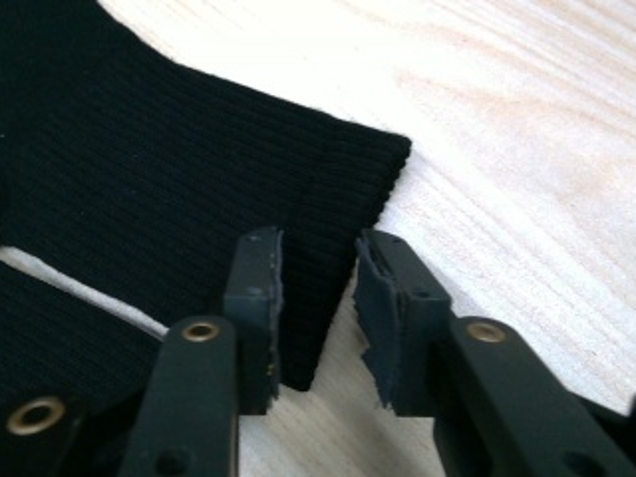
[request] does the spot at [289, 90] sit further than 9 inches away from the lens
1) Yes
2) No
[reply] 2) No
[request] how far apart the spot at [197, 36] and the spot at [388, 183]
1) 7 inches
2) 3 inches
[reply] 2) 3 inches
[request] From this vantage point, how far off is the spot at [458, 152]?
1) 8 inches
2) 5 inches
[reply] 2) 5 inches
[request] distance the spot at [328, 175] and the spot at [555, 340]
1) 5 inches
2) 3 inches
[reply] 2) 3 inches
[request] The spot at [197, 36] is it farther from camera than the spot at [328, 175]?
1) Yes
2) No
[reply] 1) Yes
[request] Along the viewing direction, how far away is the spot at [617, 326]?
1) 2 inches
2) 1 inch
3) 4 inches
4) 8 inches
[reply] 3) 4 inches
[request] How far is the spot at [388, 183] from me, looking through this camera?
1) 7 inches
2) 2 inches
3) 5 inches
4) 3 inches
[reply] 3) 5 inches
